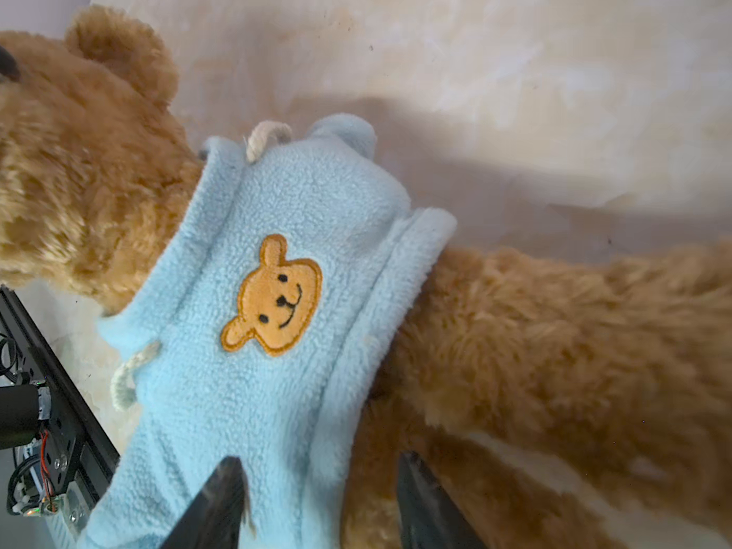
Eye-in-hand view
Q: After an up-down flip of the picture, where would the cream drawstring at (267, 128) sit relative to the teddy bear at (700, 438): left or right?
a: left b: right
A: a
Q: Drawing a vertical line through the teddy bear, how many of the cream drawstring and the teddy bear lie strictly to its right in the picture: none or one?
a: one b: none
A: b
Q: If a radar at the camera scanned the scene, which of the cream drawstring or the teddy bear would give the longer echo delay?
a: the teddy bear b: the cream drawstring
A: b
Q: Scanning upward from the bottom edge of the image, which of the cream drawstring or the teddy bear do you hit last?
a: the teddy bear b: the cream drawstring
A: b
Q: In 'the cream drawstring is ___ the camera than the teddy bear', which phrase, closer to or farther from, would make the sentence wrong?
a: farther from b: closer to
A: b
